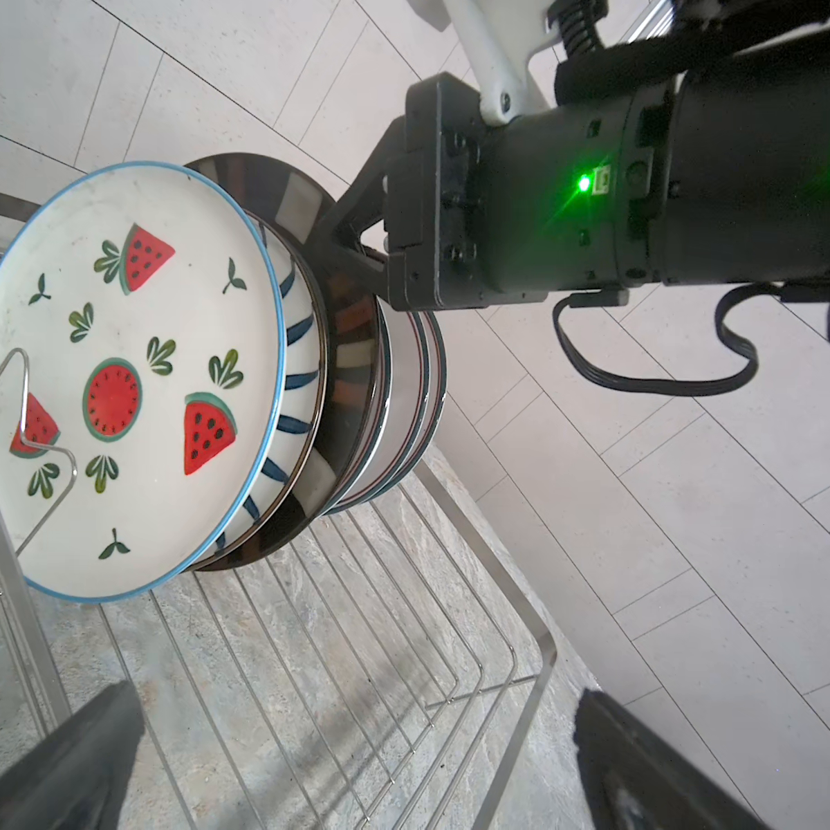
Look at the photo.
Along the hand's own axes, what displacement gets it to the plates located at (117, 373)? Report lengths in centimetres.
12.2 centimeters left, 0.9 centimeters up and 17.4 centimeters forward
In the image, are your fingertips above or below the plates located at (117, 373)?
below
